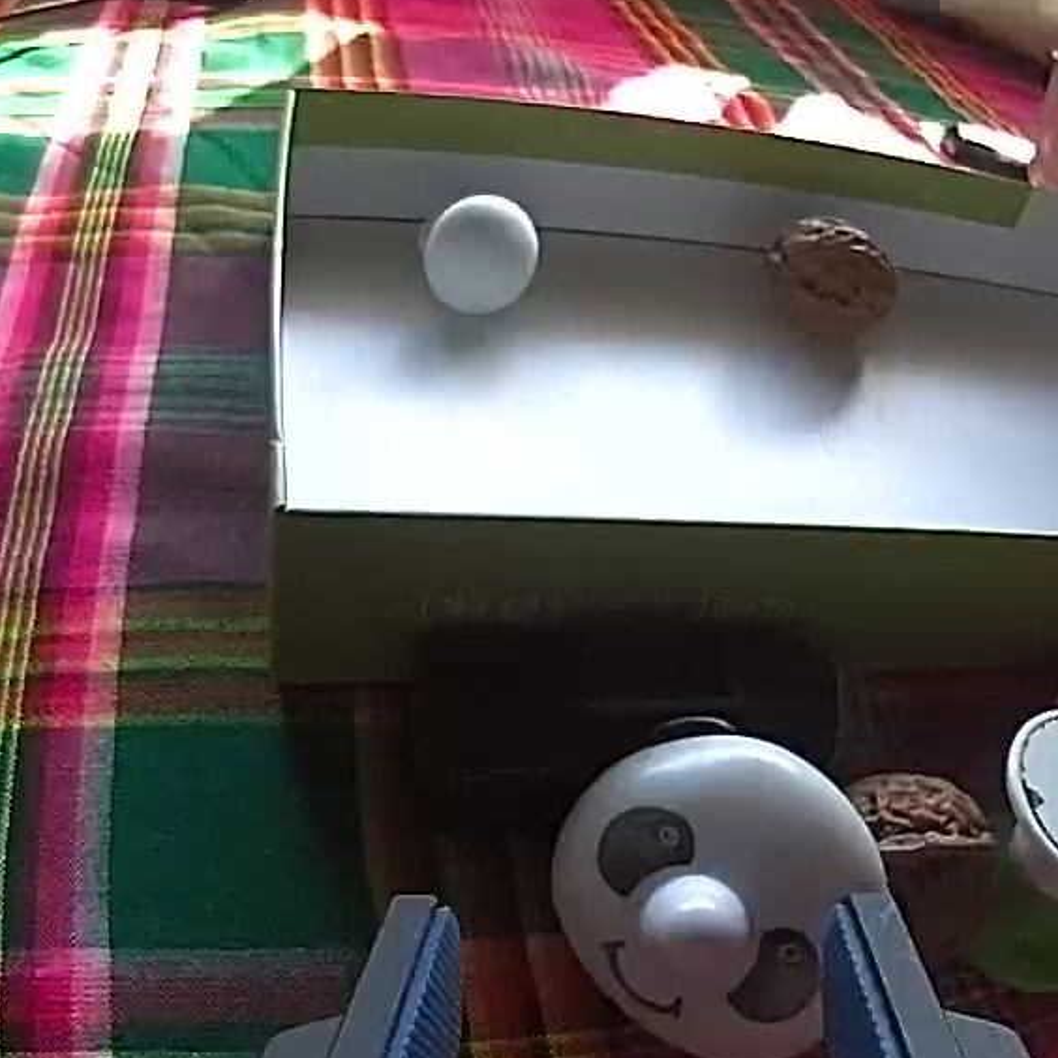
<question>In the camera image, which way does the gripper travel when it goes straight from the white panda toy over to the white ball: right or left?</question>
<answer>Left.</answer>
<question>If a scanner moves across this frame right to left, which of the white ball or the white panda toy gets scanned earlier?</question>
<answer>The white panda toy.</answer>
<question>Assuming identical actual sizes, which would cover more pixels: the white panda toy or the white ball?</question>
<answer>The white panda toy.</answer>
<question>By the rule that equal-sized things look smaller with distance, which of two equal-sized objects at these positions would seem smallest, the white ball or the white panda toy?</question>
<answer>The white ball.</answer>
